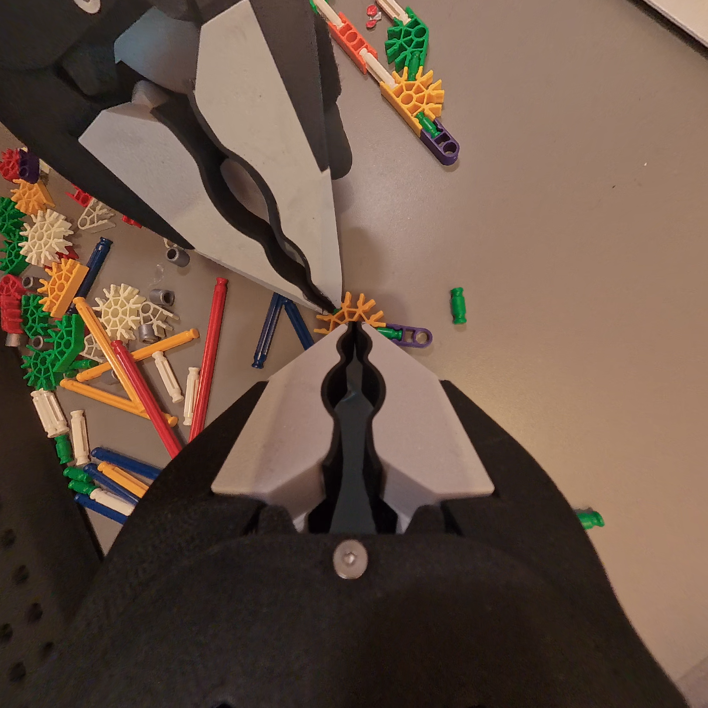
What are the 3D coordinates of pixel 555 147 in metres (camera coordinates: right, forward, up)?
(0.100, 0.147, 0.102)

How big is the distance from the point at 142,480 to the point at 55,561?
5.7 centimetres

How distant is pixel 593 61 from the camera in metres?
0.15

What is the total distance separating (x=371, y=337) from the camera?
117 mm

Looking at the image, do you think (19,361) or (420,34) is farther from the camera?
(19,361)

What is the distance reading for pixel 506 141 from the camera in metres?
0.15

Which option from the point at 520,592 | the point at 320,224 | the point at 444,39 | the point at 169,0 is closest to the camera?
the point at 520,592

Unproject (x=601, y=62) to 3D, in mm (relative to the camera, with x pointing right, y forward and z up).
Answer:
(121, 146, 143)

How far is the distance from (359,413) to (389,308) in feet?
0.19

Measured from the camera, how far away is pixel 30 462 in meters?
0.18

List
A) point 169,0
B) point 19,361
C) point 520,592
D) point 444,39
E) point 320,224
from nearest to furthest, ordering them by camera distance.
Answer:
point 520,592 → point 169,0 → point 320,224 → point 444,39 → point 19,361

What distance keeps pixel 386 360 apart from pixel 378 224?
9.3cm

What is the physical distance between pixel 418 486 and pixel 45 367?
250 millimetres

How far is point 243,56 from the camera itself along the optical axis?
7.8 centimetres

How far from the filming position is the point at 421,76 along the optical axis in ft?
0.52

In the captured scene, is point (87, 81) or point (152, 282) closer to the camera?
point (87, 81)

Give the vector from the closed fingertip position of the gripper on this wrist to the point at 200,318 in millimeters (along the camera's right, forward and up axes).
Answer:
(-93, 27, 6)

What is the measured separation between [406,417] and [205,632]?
2.27 inches

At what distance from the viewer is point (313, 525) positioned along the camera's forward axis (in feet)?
0.51

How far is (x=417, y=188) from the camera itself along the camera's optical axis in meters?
0.16

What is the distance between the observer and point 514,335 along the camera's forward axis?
14.4 cm

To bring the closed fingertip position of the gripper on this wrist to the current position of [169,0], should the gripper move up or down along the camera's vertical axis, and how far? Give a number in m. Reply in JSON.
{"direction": "up", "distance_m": 0.068}

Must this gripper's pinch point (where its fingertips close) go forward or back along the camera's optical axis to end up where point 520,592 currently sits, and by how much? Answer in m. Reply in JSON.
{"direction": "back", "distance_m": 0.107}

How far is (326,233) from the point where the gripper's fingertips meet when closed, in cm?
5.0

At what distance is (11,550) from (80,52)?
0.24m

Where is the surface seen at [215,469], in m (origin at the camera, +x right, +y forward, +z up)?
(-0.031, 0.068, -0.026)
